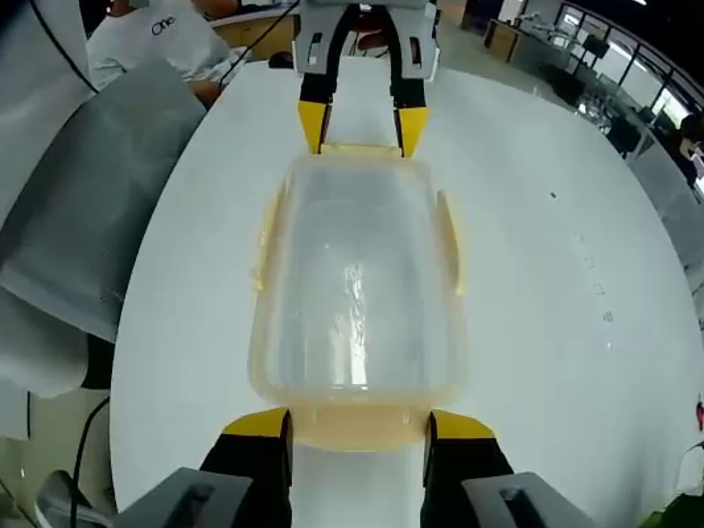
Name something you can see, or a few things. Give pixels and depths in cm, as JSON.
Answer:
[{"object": "white table", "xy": [565, 308], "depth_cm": 25.9}]

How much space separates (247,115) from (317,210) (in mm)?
315

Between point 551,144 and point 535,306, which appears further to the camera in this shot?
point 551,144

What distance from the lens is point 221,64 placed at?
685mm

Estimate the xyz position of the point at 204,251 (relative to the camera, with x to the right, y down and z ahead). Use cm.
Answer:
(-15.7, -1.5, 26.6)

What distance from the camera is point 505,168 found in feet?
1.22

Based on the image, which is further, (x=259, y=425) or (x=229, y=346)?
(x=229, y=346)

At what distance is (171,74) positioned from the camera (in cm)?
32.1

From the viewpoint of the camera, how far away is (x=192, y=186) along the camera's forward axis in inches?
12.33

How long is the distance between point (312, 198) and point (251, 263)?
0.304 ft

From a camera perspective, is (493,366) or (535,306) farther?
(535,306)

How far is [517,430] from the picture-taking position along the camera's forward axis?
0.19 m

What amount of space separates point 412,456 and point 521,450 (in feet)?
0.36

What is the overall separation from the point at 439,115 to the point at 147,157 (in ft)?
1.60

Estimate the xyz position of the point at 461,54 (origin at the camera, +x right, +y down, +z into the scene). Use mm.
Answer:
(1528, -3006, 2897)

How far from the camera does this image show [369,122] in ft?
1.31

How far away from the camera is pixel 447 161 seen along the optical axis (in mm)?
361

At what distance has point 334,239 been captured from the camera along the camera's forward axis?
212 millimetres
